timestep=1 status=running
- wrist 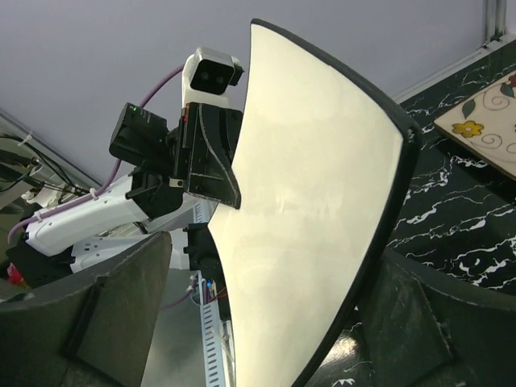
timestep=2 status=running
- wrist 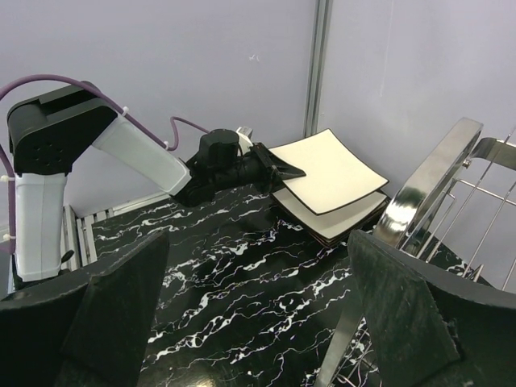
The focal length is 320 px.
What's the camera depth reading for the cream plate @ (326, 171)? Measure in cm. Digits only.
71.4
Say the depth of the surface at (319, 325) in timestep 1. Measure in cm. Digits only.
13.4
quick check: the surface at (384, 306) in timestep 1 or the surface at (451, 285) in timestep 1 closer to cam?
surface at (451, 285) in timestep 1
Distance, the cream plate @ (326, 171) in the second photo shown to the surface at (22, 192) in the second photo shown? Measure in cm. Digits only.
55.5
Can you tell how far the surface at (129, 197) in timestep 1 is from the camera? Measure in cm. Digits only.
44.3
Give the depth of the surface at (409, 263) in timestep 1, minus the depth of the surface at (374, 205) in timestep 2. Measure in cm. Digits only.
-63.6
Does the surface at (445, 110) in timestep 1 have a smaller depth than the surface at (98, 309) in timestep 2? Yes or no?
no
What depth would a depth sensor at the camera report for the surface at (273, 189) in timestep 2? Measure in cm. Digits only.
67.7
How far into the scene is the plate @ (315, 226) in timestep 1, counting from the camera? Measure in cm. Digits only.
14.9
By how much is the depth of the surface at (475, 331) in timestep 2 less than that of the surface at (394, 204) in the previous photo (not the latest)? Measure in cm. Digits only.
3.8
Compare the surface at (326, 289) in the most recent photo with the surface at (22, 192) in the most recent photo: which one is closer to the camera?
surface at (22, 192) in the most recent photo
